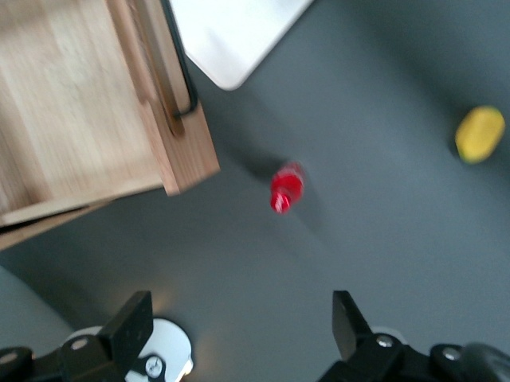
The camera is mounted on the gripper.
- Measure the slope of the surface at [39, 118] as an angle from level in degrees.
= 2
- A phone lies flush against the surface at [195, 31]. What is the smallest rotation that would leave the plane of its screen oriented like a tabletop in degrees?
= 1
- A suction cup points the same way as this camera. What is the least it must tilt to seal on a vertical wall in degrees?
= 70
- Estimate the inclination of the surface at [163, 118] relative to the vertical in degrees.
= 2
